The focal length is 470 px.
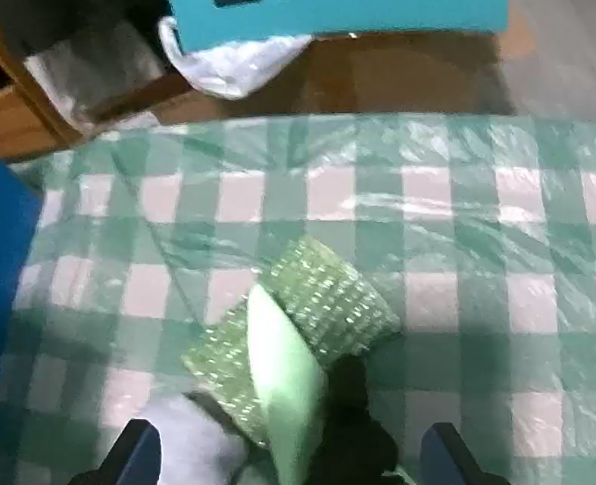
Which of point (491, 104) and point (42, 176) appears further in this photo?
point (491, 104)

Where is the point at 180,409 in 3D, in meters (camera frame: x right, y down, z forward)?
(-0.057, 0.080, 0.211)

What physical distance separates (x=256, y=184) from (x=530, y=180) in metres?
0.176

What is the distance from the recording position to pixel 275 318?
228 mm

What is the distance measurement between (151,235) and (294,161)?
0.106 m

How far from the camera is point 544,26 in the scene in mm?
877

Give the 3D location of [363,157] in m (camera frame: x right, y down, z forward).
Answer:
(0.041, -0.055, 0.293)

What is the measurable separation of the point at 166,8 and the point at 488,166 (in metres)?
0.524

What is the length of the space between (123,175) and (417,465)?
0.892ft

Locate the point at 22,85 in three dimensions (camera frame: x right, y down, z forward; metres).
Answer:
(-0.511, -0.316, 0.738)

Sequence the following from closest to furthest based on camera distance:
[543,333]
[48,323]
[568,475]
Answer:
[568,475] < [543,333] < [48,323]

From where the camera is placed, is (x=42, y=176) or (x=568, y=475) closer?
(x=568, y=475)

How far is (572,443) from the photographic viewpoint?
0.665 ft

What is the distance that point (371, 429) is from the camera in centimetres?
20.4

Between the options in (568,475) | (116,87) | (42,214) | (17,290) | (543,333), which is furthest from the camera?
(116,87)

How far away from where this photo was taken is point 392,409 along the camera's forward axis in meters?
0.233

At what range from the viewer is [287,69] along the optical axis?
0.508 meters

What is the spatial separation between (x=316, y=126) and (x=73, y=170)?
19.5 centimetres

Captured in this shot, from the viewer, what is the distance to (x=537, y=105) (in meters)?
0.764

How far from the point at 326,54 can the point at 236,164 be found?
0.243 metres

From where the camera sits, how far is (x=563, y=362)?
0.736 ft

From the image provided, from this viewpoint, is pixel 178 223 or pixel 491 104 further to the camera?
pixel 491 104

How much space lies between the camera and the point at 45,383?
25.4 cm
